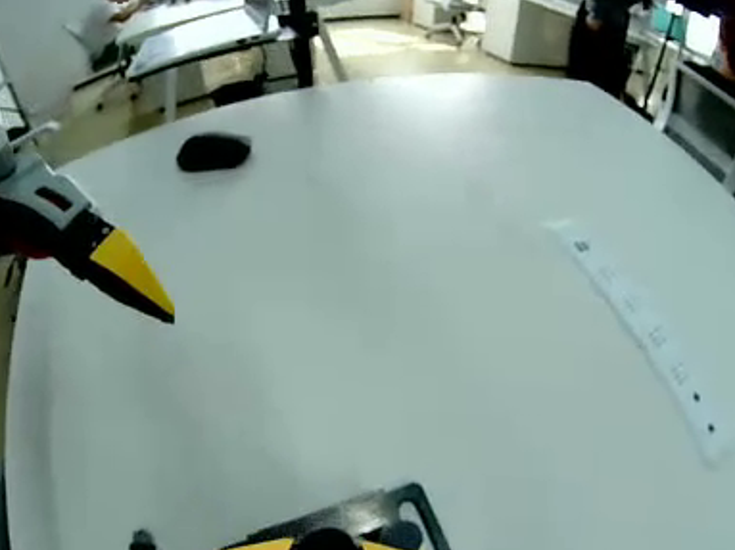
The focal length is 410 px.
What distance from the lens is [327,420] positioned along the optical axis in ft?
0.87

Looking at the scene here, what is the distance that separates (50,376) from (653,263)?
0.65 meters

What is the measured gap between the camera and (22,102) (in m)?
2.47

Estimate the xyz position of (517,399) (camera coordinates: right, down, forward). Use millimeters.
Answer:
(115, 89, 283)

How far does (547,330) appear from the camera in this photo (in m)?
0.33

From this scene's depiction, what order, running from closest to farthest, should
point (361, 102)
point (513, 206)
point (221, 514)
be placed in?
point (221, 514) < point (513, 206) < point (361, 102)

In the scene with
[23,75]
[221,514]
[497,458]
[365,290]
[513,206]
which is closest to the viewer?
[221,514]

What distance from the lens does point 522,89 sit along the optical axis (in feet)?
2.41

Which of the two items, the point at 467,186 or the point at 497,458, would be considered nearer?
the point at 497,458

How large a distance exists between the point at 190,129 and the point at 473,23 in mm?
4130

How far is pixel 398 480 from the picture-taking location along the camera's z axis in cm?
23.9

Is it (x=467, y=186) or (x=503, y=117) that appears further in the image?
(x=503, y=117)

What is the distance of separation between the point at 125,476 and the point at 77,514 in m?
0.05

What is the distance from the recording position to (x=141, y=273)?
6.07 inches

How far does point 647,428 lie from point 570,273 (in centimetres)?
16.9

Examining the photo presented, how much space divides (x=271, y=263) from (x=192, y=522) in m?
0.23

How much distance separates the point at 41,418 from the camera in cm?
24.3

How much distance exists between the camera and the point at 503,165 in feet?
1.66

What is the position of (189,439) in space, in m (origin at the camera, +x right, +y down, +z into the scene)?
(-0.124, 0.112, 0.246)

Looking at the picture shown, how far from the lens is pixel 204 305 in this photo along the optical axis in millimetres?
328

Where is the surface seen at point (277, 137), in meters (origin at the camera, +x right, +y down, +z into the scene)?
(-0.117, -0.193, 0.530)

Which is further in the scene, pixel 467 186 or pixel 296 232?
pixel 467 186

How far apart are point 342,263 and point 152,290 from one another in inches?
8.74
